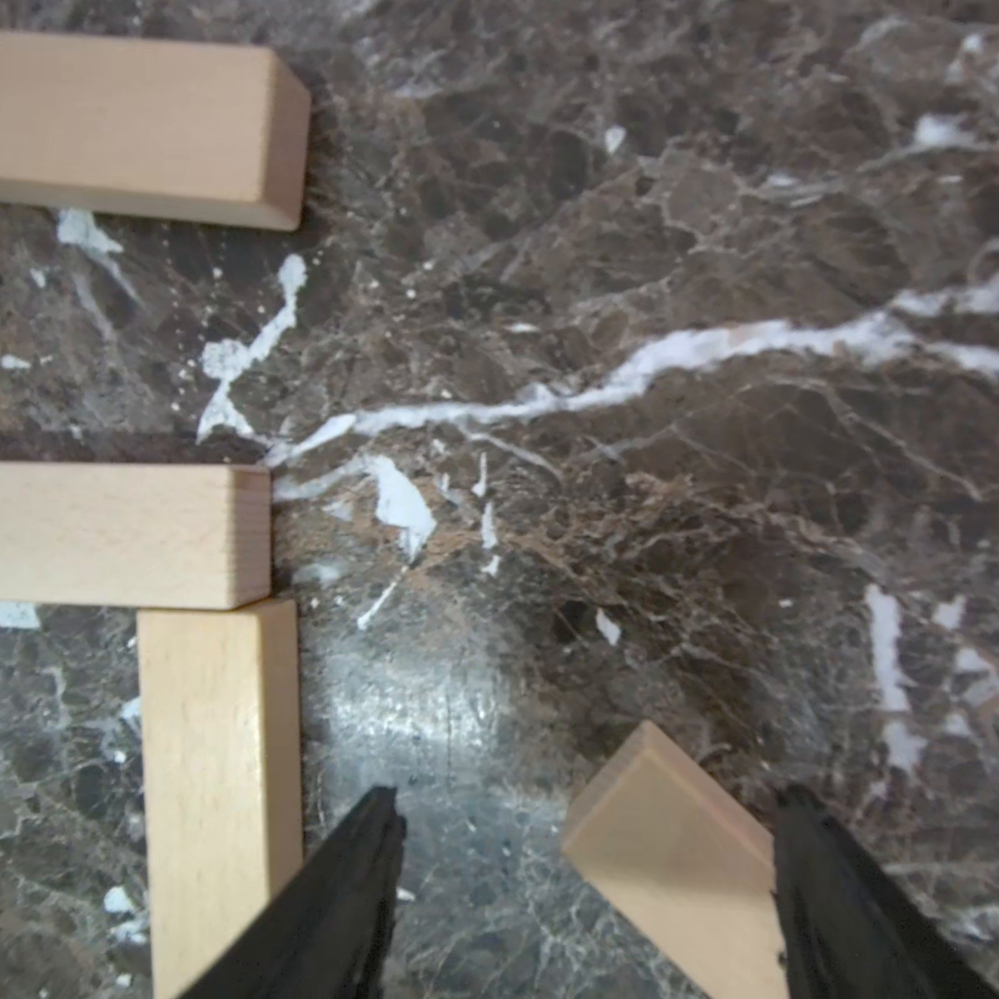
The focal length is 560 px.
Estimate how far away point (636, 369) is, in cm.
12.4
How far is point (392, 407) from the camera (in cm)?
13.0
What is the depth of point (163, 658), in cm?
12.3
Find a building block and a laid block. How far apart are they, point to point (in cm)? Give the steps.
Building block: at (220, 674), depth ≈ 12.2 cm
Laid block: at (131, 535), depth ≈ 12.2 cm
Difference across the image ≈ 3.4 cm
Depth difference = 12.2 − 12.2 = 0.0 cm
Total distance = √(difference across the image² + depth difference²) = √(3.4² + 0.0²) = 3.4 cm
